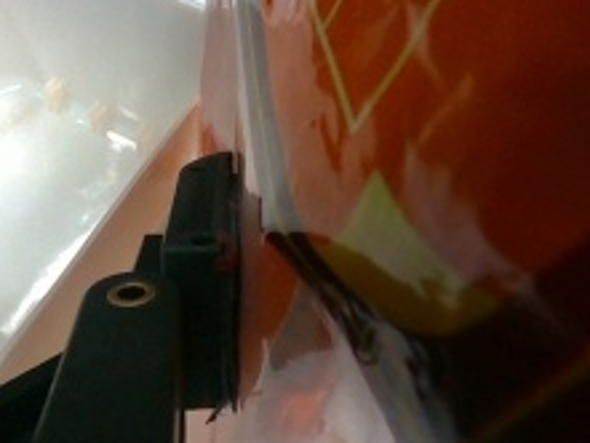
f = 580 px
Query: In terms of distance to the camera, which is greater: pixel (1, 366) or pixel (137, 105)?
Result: Pixel (137, 105)
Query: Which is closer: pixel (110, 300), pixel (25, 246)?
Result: Pixel (110, 300)
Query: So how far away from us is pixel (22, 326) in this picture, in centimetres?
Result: Approx. 21.7cm
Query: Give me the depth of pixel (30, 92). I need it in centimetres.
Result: Approx. 26.9cm
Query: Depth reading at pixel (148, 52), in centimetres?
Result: Approx. 23.7cm
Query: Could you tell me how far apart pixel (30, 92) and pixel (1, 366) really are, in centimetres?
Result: Approx. 13.3cm
